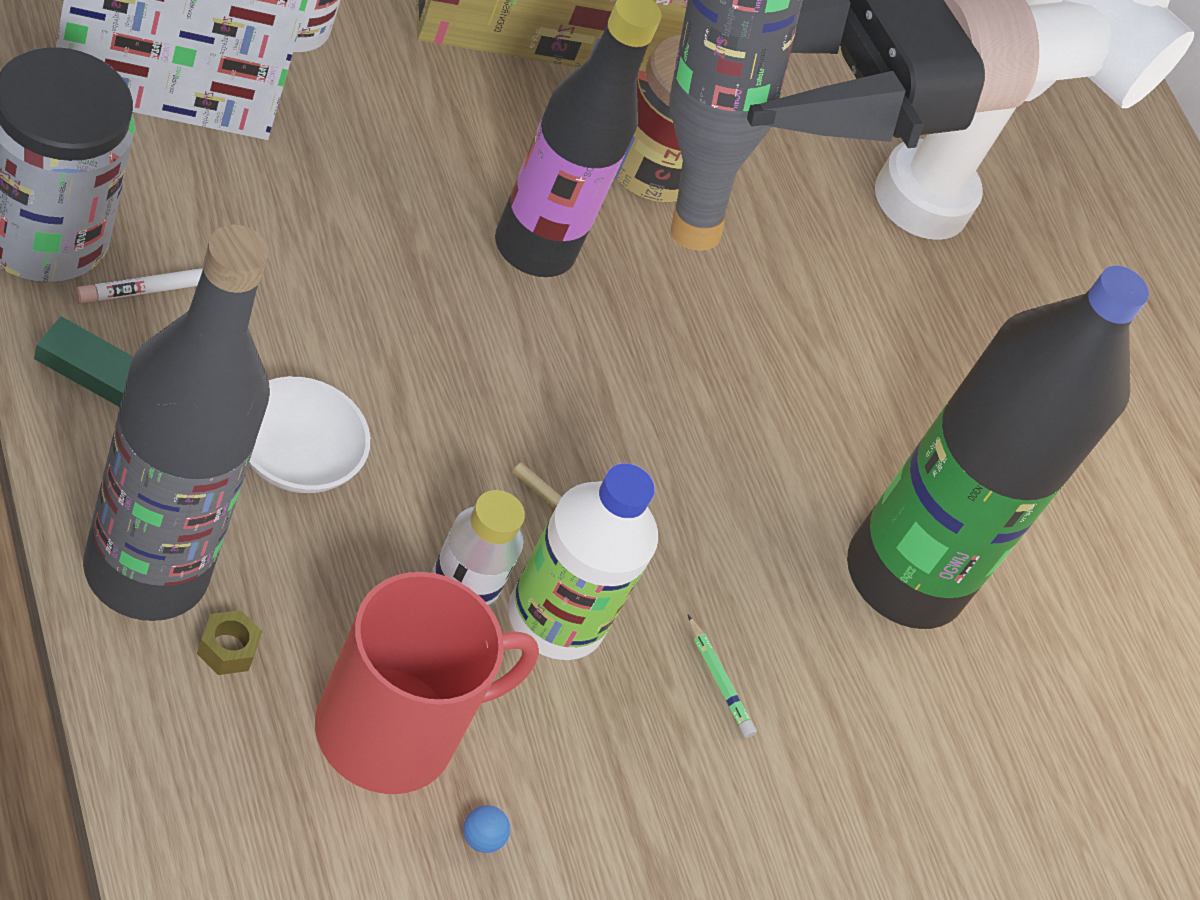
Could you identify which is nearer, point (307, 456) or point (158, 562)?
point (158, 562)

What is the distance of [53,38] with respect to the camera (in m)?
1.633

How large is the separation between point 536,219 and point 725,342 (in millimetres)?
165

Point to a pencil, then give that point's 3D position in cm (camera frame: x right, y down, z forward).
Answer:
(722, 681), at (7.7, 14.5, 148.3)

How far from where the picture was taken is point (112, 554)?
135.2 cm

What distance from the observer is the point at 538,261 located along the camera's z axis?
5.345 ft

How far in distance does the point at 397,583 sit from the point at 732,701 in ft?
0.839

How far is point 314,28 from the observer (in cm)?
168.2

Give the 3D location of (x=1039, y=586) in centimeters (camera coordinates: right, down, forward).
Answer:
(30.1, 9.3, 161.8)

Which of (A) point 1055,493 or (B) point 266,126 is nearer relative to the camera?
(A) point 1055,493

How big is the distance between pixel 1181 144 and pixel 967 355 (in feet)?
1.150

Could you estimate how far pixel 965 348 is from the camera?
1729mm

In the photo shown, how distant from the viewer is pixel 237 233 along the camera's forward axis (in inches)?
46.76

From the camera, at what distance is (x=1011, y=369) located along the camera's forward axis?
1389 millimetres

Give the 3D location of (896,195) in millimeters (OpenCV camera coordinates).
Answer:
(221, -190, 1763)

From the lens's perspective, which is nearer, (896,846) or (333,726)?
(333,726)

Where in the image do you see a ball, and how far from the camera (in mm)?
(486, 829), 1352 mm

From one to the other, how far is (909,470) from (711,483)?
147 mm

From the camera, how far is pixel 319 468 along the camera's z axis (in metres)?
1.488
